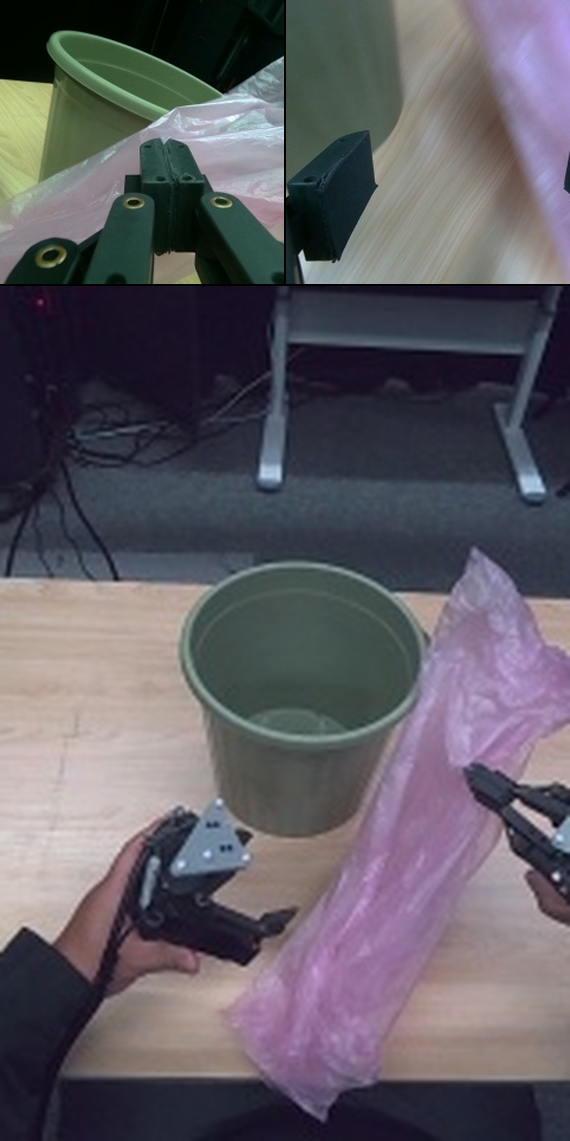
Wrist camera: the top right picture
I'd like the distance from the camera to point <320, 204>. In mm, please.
about 69 mm
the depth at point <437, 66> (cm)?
about 28 cm
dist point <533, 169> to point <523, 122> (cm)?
about 5 cm
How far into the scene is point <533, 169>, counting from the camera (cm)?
about 20 cm
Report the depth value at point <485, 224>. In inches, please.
about 7 in
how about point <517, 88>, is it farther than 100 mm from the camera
yes
